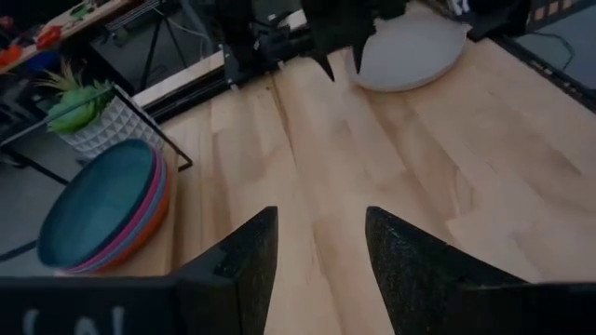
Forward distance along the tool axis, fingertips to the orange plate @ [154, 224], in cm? Close to 24.4cm.
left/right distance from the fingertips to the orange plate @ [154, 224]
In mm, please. 201mm left, roughly.
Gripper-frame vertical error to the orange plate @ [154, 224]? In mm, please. You'd move 143mm down.
